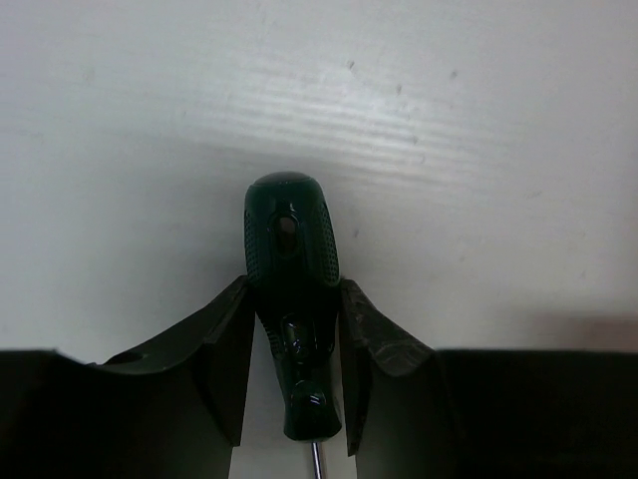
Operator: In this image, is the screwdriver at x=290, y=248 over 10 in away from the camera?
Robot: no
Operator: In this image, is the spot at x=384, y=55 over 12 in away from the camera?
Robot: no
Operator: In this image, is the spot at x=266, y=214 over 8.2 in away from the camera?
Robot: no
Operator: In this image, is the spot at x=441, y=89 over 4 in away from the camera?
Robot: yes
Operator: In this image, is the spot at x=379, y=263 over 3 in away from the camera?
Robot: yes
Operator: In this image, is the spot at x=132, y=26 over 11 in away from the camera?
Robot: no
